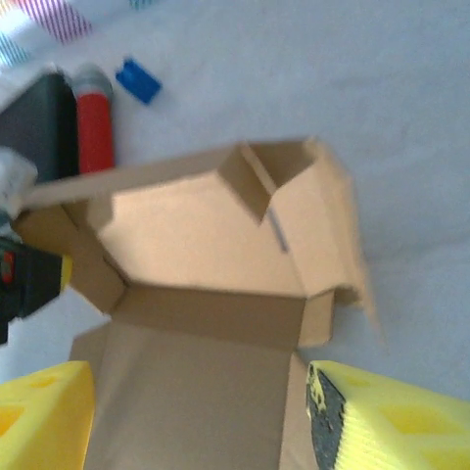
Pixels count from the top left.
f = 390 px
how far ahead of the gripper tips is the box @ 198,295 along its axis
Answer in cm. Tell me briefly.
21.8 centimeters ahead.
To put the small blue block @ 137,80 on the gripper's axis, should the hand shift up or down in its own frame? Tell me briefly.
Shift up.
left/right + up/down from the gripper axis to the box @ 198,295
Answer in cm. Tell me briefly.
Go 0.2 centimeters to the right and 12.7 centimeters down.
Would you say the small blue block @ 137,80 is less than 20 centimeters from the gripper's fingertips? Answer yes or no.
No.
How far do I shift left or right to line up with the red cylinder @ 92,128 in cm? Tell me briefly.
Roughly 12.3 centimeters to the left for the red cylinder @ 92,128.
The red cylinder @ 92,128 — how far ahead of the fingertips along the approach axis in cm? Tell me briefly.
About 39.6 centimeters along the axis.
